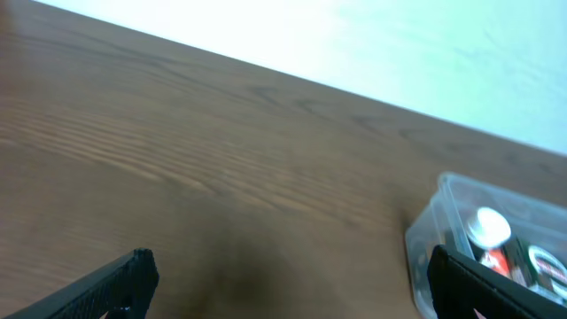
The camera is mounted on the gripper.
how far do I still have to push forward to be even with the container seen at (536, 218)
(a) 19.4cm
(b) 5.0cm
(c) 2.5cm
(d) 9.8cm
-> a
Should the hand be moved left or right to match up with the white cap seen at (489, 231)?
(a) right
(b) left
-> a
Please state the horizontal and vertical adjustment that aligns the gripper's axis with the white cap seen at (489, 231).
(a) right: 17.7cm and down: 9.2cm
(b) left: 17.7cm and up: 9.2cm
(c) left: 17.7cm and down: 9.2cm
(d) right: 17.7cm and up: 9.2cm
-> a
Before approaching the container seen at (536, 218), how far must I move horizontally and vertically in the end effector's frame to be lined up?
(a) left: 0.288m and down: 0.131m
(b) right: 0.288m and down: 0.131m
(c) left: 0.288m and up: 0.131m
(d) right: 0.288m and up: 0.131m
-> b
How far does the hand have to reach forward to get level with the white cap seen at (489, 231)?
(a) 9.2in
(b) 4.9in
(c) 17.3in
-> b
